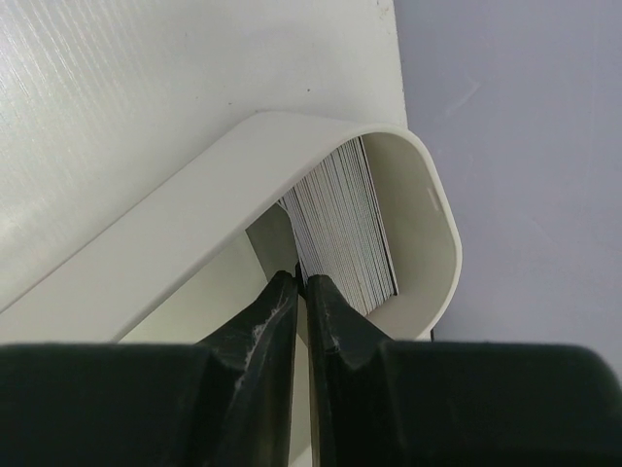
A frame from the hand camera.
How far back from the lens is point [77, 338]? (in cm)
Somewhere near 11.4 centimetres.
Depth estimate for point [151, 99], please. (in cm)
Around 15.5 centimetres.
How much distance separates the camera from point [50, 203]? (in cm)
About 14.9 centimetres from the camera.
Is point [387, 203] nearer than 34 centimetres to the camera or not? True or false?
True
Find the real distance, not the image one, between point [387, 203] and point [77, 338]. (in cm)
The distance is about 12.5 centimetres.
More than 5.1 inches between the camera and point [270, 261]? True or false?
True
